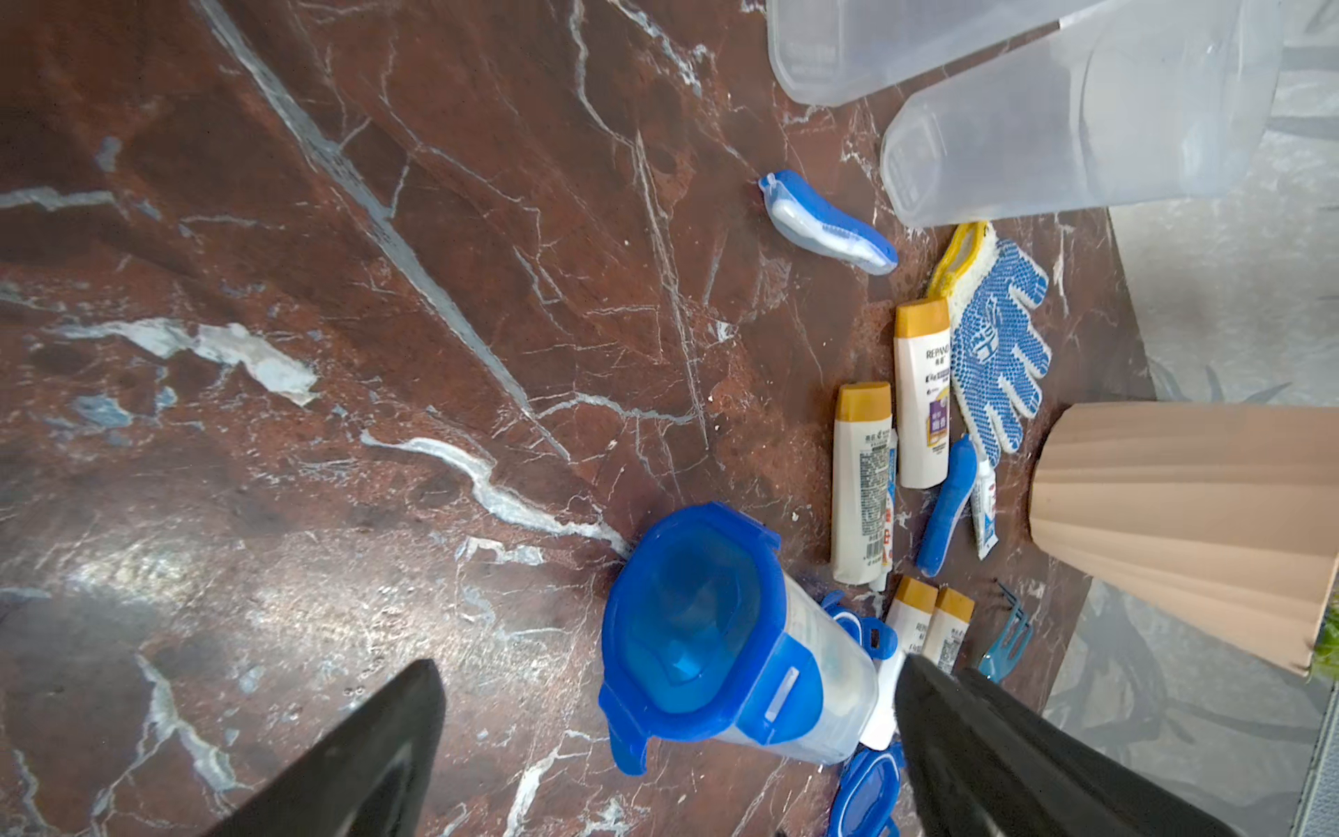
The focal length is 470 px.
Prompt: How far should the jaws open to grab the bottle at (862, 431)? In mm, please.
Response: 32 millimeters

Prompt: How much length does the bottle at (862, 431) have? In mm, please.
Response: 119 millimeters

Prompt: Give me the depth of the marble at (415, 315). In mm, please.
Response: 166 millimeters

